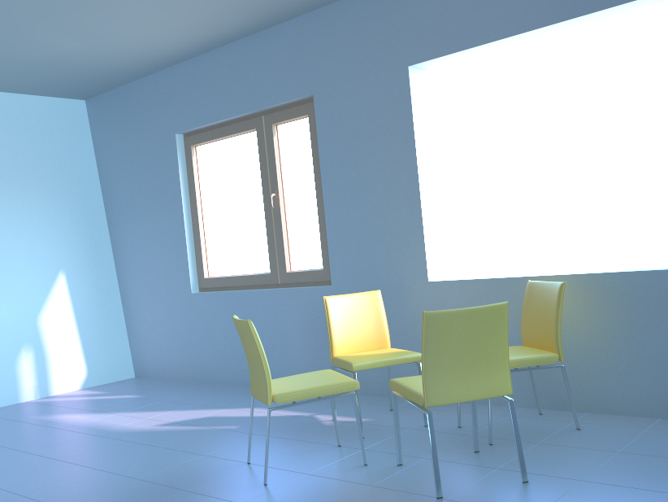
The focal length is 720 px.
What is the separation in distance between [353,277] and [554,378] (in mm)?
1425

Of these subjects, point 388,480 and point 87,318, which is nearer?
point 388,480

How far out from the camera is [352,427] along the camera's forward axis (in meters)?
3.84

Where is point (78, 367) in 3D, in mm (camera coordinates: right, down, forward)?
(-2115, 962, 5937)

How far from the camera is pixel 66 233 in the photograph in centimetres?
610

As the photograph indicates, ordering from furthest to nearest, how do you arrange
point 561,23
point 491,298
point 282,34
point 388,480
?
1. point 282,34
2. point 491,298
3. point 561,23
4. point 388,480

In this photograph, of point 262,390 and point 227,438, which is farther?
point 227,438

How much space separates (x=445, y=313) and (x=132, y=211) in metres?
4.13

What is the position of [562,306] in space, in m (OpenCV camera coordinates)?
(1.07, 0.26, 3.38)

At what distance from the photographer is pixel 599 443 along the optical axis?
3155 millimetres

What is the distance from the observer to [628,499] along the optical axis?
2481 mm

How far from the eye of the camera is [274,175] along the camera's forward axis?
16.7ft

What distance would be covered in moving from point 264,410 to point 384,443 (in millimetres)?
1199

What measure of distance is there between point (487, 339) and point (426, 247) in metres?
1.56

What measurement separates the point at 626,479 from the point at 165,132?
434 centimetres

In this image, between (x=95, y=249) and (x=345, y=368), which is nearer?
(x=345, y=368)

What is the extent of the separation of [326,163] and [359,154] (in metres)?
0.28

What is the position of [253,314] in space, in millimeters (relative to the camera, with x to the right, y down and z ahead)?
(-591, 464, 5256)

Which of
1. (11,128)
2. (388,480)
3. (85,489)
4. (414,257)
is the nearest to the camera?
(388,480)

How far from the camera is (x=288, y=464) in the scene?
327 centimetres

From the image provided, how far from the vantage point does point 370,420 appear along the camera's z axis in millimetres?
3957

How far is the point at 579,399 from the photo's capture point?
3.69m

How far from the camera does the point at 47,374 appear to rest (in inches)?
226
